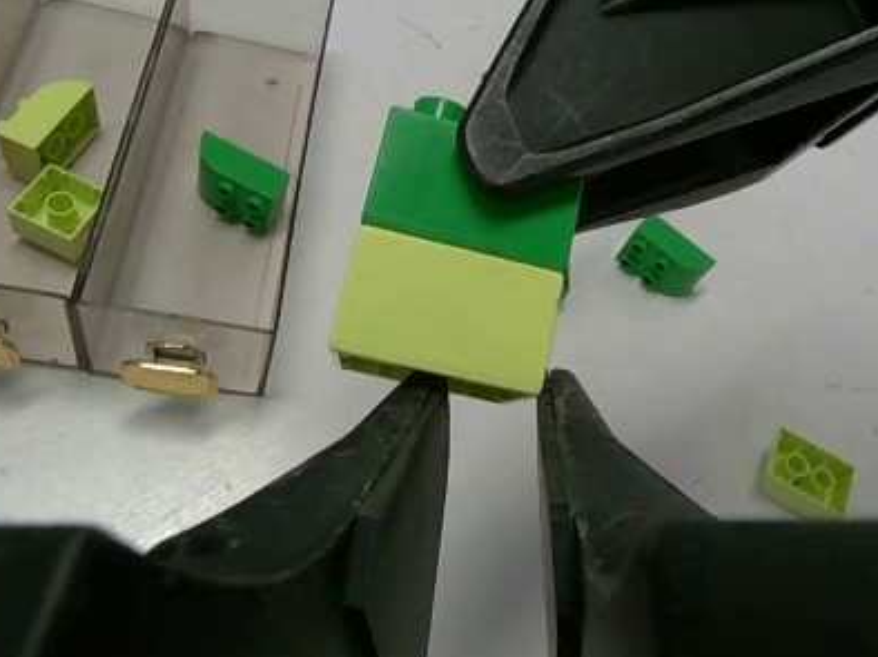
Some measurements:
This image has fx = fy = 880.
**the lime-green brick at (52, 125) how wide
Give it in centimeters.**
About 5.0 centimeters.

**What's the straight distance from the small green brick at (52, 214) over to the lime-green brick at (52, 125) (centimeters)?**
Somewhere around 4.5 centimeters.

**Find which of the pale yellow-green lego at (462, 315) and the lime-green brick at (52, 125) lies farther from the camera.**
The farther one is the lime-green brick.

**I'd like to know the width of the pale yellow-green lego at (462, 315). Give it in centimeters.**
1.8 centimeters, roughly.

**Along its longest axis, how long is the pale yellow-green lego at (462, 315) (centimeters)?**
Best guess, 3.1 centimeters.

